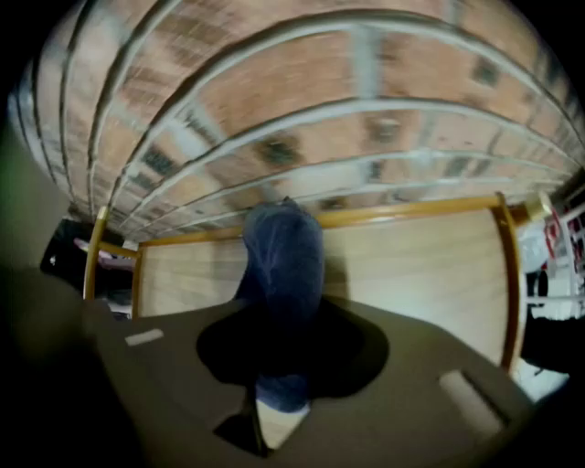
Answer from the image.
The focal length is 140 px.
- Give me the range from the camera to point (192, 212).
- around 9.2 inches
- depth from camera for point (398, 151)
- around 4.5 inches
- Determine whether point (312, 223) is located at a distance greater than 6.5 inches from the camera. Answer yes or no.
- no
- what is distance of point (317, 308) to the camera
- around 3.3 inches
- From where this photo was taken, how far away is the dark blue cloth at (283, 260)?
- around 3.3 inches
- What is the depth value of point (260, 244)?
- around 4.0 inches
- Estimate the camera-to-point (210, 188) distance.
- around 6.8 inches
